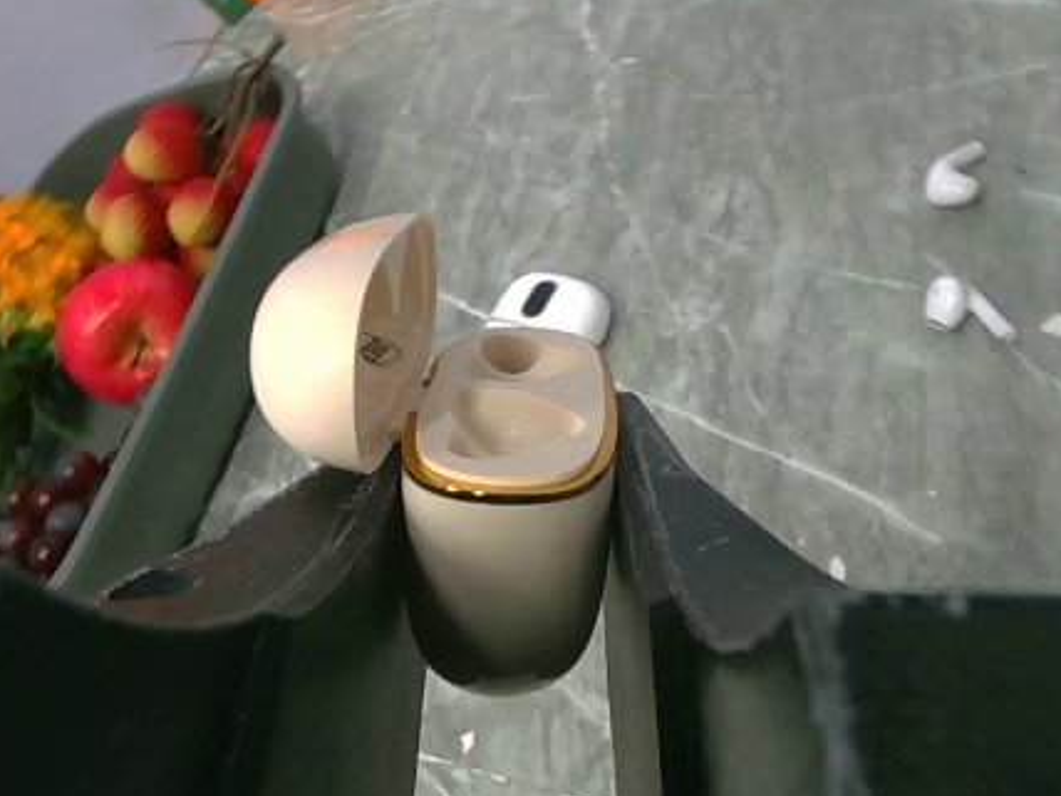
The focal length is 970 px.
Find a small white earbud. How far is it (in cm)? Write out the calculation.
Location: (953, 303)
Endpoints: (925, 300), (1003, 313)
Apparent size = sqrt((1003 - 925)^2 + (313 - 300)^2) = 79 px
Real size ≈ 2.5 cm
Distance = focal length * real size / apparent size = 970 * 2.5 / 79 = 30.7 cm
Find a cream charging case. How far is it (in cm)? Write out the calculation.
Location: (506, 427)
Endpoints: (333, 235), (592, 626)
Apparent size = sqrt((592 - 333)^2 + (626 - 235)^2) = 469 px
Real size ≈ 5.2 cm
Distance = focal length * real size / apparent size = 970 * 5.2 / 469 = 10.8 cm
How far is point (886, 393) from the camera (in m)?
0.331
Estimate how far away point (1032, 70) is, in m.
0.372
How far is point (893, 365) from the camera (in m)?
0.335
